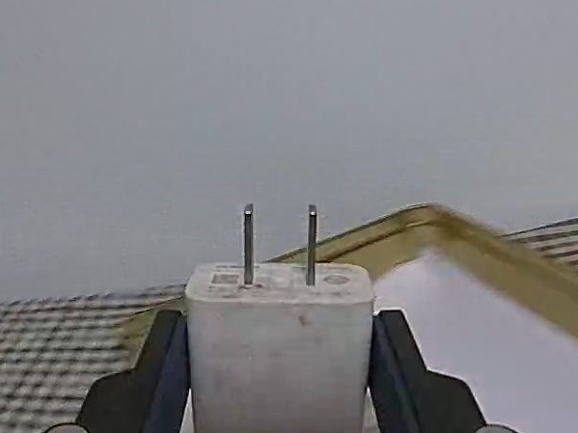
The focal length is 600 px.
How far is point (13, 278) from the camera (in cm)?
42.9
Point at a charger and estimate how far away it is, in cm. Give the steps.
Position in the image: (276, 334)
Edge pixels: (188, 346), (369, 346)
Size in the image = 369 - 188 = 181 px
True size: about 3.5 cm
Distance from the camera = focal length * true size / size in the image = 600 * 3.5 / 181 = 11.6 cm
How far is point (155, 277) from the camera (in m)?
0.419
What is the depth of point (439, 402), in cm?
8.9
